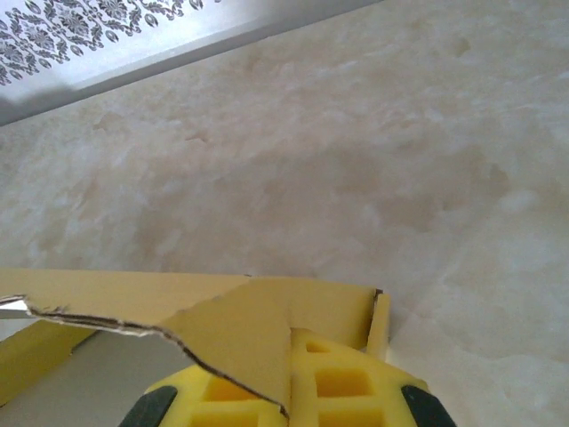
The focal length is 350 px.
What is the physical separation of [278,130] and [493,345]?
20.8 cm

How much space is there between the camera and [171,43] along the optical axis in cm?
39.9

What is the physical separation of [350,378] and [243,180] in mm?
221

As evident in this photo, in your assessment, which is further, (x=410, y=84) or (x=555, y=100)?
(x=410, y=84)

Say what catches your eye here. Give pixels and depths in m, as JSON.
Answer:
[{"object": "metal rail", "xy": [179, 53], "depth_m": 0.409}]

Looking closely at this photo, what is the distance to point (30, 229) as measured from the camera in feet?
1.200

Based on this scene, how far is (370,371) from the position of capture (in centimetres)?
6.9

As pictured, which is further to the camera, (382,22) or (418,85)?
(382,22)

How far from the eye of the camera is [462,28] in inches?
10.24

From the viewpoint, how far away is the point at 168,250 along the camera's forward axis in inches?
10.83

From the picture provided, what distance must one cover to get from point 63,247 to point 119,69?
0.243m

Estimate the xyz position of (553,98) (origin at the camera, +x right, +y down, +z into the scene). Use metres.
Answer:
(0.162, -0.072, 0.209)

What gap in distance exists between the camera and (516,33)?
0.240 metres

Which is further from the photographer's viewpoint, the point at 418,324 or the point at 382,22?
the point at 382,22

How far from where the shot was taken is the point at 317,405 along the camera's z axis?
0.059 metres

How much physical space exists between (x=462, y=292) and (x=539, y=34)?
18.7 centimetres

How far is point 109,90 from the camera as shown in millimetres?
440

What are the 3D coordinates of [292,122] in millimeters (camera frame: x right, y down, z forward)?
(7, -77, 285)
